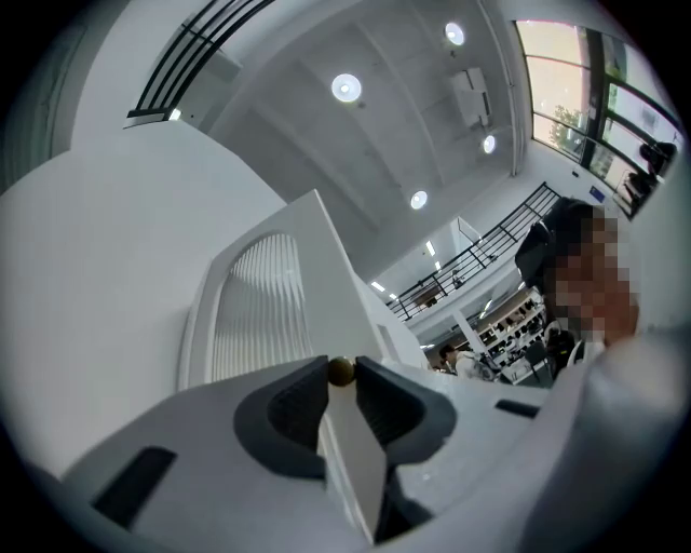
How much farther than the spot at <405, 355> is the spot at <419, 274> from the camera?
a. 4.91 metres b. 2.54 metres
a. 4.91 metres
How much farther than the spot at <405, 185> is the spot at <451, 335> from the camera?
a. 1.71 metres b. 3.04 metres c. 0.97 metres
c. 0.97 metres
How much farther than the spot at <375, 299> is the spot at <466, 183> from the camera?
a. 2.61 metres b. 0.91 metres c. 1.54 metres d. 4.43 metres
a. 2.61 metres
What is the distance between the camera and the spot at <366, 165>?
a. 4.01 metres b. 6.06 metres c. 2.65 metres
a. 4.01 metres
